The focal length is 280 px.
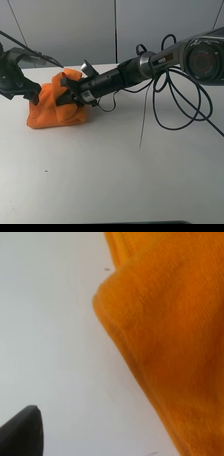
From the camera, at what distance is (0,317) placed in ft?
0.605

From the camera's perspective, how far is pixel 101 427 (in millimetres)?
190

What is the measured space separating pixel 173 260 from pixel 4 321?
11.1 centimetres

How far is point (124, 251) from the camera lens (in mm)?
162

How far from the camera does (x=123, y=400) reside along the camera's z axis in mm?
184

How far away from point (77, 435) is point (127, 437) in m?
0.034

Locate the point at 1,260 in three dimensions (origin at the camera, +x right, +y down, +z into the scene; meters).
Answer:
(-0.067, -0.051, 0.177)

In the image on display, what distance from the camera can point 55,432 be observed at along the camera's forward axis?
19.5 centimetres

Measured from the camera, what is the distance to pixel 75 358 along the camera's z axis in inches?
7.22

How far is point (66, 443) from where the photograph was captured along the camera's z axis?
0.195 meters

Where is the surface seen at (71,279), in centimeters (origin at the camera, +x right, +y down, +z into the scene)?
(-2.5, -3.9, 17.3)

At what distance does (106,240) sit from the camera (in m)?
0.166

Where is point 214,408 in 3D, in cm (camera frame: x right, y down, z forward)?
(5.9, 3.7, 16.4)

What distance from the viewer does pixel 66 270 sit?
0.567 feet

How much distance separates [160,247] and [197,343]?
57 millimetres

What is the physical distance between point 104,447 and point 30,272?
0.122m

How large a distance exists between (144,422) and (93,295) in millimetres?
88

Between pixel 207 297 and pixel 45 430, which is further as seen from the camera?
pixel 45 430
